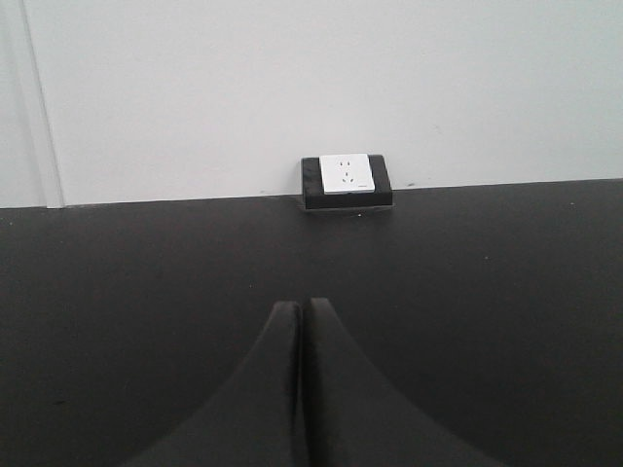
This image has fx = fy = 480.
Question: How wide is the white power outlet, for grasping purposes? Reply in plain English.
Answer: 0.09 m

